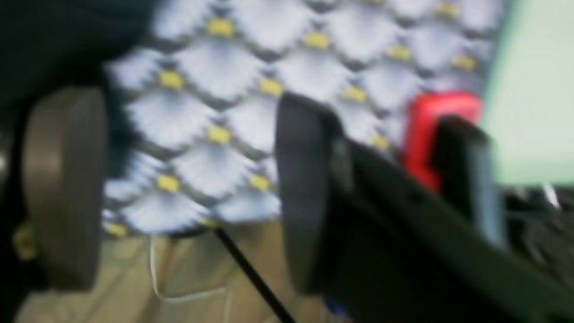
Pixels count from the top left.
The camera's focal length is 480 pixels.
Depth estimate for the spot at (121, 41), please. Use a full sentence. The z-distance from the camera to the spot at (121, 41) is 5.3 inches.
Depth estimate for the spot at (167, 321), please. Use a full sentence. The z-distance from the camera to the spot at (167, 321) is 50.0 inches.
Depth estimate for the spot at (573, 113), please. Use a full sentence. The z-distance from the camera to the spot at (573, 113) is 11.8 inches.
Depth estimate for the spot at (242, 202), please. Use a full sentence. The z-distance from the camera to the spot at (242, 202) is 7.9 inches.
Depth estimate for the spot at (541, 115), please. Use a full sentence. The z-distance from the camera to the spot at (541, 115) is 11.2 inches.
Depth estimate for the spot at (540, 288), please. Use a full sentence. The z-distance from the camera to the spot at (540, 288) is 2.6 inches.
